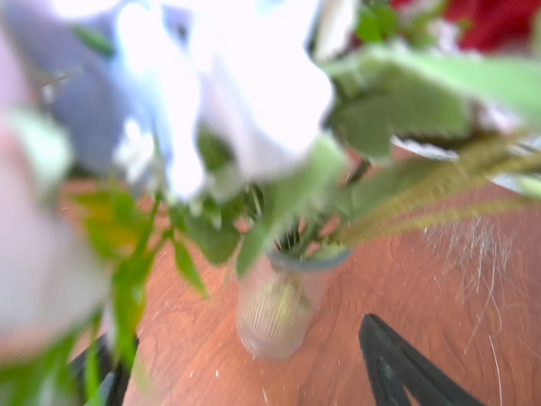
Note to self: check how much farther the surface at 205,371 is from the camera than the surface at 104,335.
(A) 3.7 in
(B) 7.0 in
B

Note to self: check how much farther the surface at 266,354 is from the camera than the surface at 432,391.
(A) 3.7 in
(B) 7.6 in
B

Note to self: check how much farther the surface at 361,298 is from the camera than the surface at 161,339.
(A) 1.6 in
(B) 1.1 in
(C) 2.3 in
C

How far from the surface at 161,339 is the surface at 432,391?
(A) 11.0 in
(B) 5.1 in
(C) 23.8 in
A

How far is the surface at 506,242 from where the picture was taken?
(A) 40.7 in
(B) 25.5 in
(C) 65.0 in
(D) 16.0 in
D

Give me the direct distance from the surface at 104,335 to the surface at 205,371.
(A) 18.8 in
(B) 4.1 in
(C) 8.8 in
C

